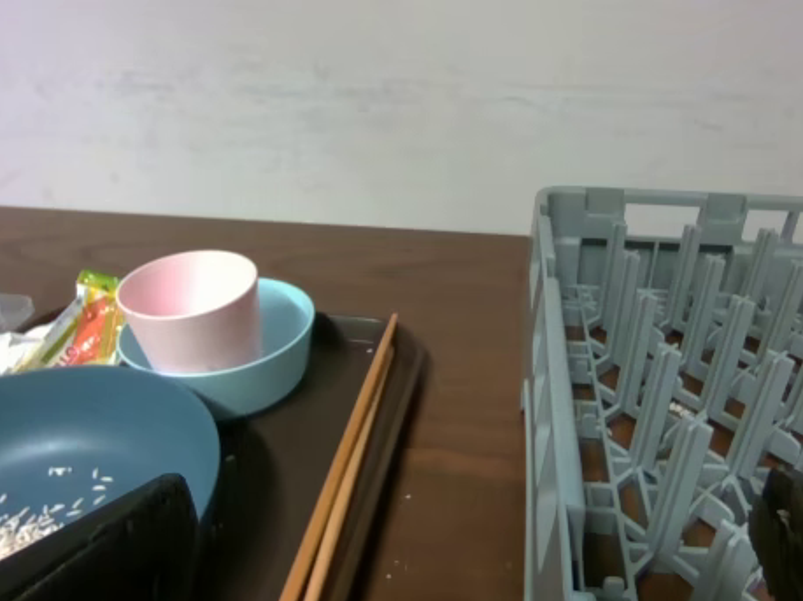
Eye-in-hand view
Scanning the gripper left-to-right across the camera view, does it line up with the pale pink cup seen at (186, 295) before or after crossing where it is now?
=> before
Because of the pale pink cup seen at (186, 295), which side of the frame is the risky lane, right or left?
=> left
If you guide a person facing the camera toward the grey lattice dishwasher rack seen at (782, 377) by clock directions, with 12 straight ahead, is it closer to 3 o'clock or 9 o'clock?
=> 9 o'clock
